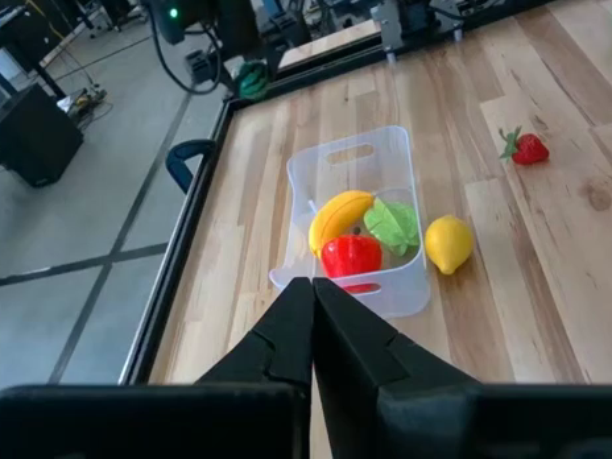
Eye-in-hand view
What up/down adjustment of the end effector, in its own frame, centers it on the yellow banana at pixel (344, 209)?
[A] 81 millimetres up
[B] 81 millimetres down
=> [B] 81 millimetres down
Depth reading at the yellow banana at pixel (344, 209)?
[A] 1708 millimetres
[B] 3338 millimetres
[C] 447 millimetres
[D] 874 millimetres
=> [C] 447 millimetres
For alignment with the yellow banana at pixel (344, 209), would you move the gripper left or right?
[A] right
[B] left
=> [A] right
